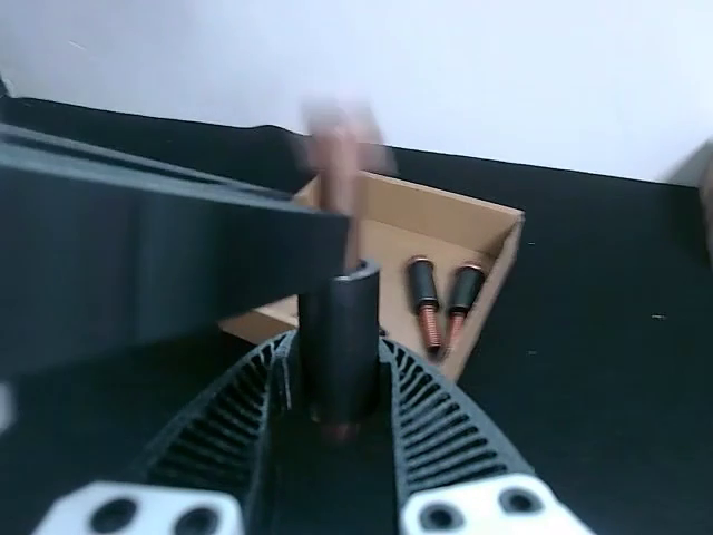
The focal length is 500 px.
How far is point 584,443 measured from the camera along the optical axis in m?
0.268

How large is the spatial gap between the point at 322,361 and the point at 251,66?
46.2 cm

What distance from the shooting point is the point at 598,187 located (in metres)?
0.440

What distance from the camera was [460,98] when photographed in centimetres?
45.4

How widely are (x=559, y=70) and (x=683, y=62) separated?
0.289 ft

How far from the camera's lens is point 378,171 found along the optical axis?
0.485 metres

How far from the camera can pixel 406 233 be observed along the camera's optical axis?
40.3 cm

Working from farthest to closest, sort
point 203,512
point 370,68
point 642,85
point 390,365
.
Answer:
point 370,68
point 642,85
point 390,365
point 203,512

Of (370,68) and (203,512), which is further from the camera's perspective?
(370,68)

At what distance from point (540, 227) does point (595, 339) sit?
116mm

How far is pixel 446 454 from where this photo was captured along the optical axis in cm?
8.9

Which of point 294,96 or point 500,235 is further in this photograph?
point 294,96

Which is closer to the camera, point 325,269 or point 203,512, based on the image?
point 203,512

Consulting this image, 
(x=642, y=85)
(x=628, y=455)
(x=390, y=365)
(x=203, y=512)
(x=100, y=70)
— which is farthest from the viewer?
(x=100, y=70)

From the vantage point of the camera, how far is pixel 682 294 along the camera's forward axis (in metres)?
0.343

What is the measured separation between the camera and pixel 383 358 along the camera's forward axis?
12.2 cm

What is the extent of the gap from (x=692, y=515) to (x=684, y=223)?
241 millimetres

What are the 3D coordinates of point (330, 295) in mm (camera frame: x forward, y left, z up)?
(109, 8, -6)

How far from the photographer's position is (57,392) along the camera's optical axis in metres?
0.313

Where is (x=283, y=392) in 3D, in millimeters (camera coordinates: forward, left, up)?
(112, 19, -28)

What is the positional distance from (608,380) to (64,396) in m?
0.329

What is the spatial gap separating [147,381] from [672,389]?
0.313 m

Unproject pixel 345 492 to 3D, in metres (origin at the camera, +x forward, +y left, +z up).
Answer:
(0.255, 0.011, -0.114)
